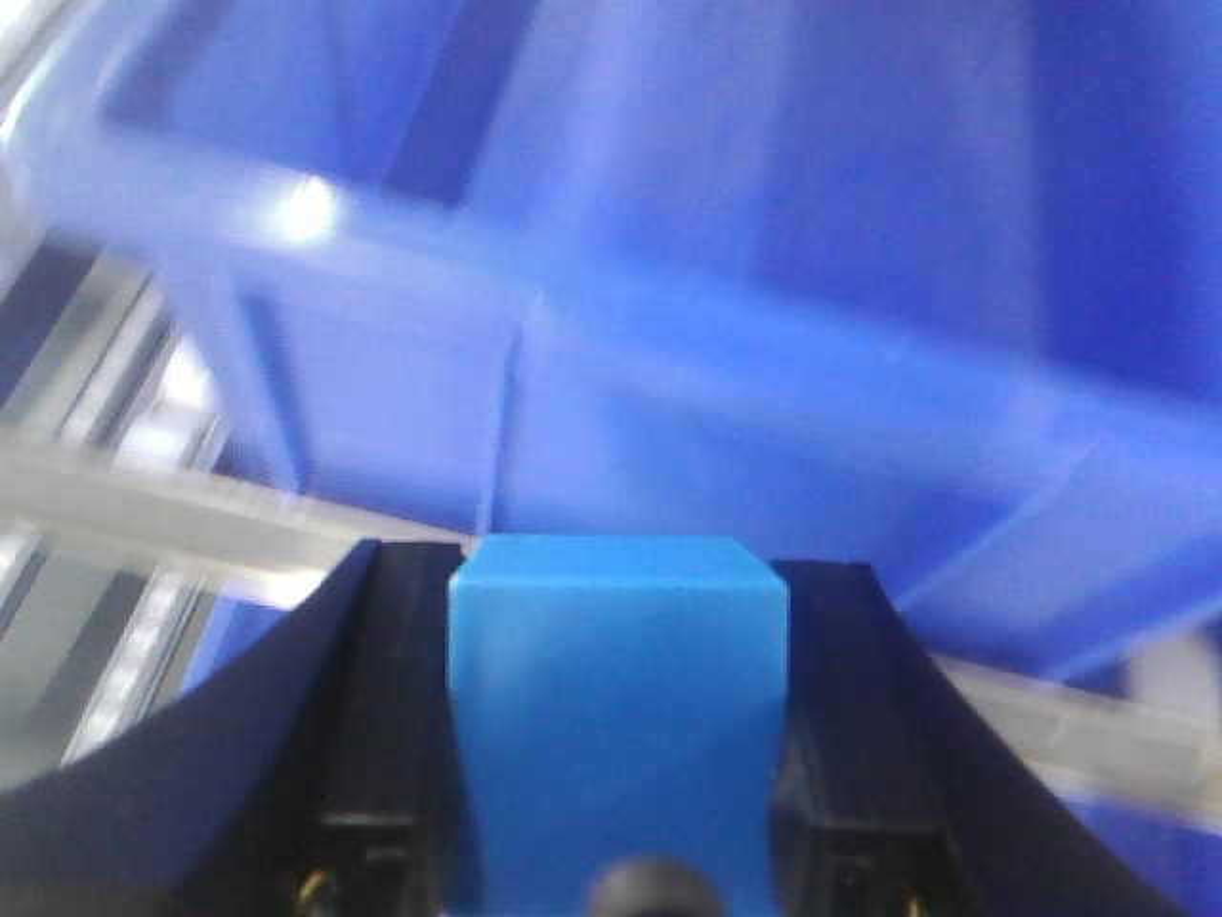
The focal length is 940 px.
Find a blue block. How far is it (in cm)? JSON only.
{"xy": [617, 663], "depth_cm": 9.4}
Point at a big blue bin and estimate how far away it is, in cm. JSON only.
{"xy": [846, 277], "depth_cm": 44.2}
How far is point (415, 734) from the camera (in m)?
0.087
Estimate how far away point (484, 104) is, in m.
0.458
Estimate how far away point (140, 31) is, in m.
0.221
